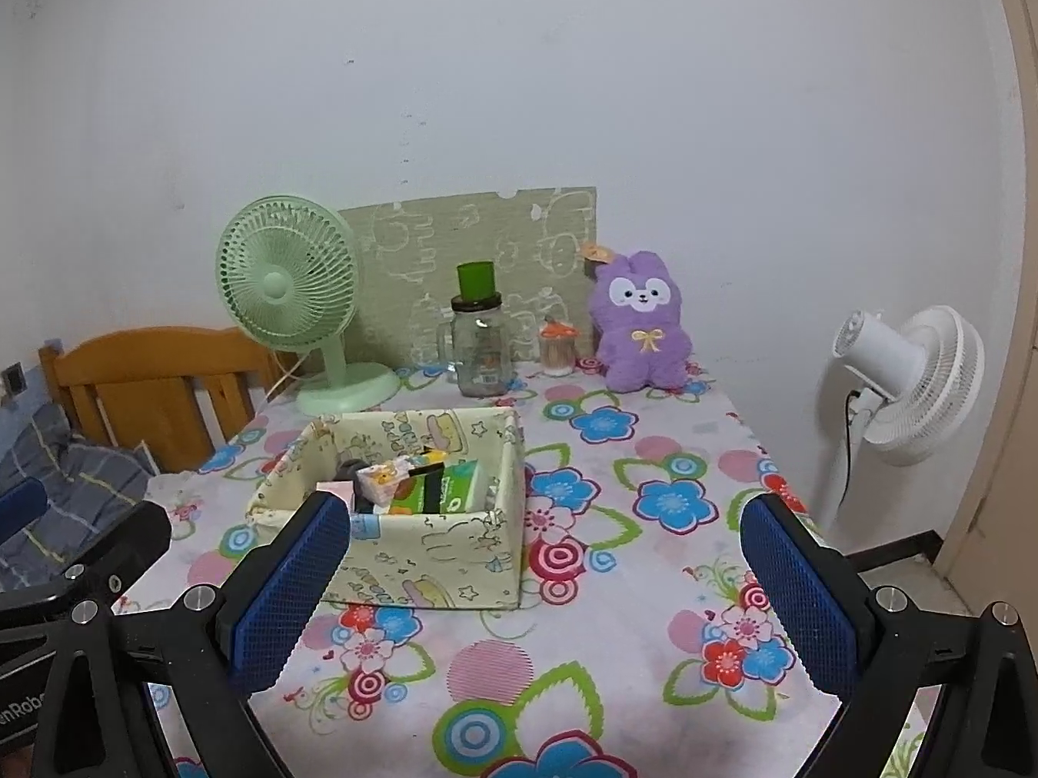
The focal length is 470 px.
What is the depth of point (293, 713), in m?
0.218
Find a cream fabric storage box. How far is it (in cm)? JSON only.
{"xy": [425, 566], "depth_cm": 29.6}
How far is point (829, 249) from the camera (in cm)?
73.4
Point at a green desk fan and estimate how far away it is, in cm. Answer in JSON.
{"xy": [294, 297], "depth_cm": 54.0}
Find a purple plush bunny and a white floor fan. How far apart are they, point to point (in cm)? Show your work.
Purple plush bunny: at (642, 324), depth ~ 65.7 cm
White floor fan: at (909, 381), depth ~ 60.4 cm
Difference across the image ~ 46.7 cm
Depth difference = 65.7 - 60.4 = 5.3 cm
Straight-line distance = sqrt(difference across the image**2 + depth difference**2) = sqrt(46.7**2 + 5.3**2) = 47.0 cm
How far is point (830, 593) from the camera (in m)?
0.067
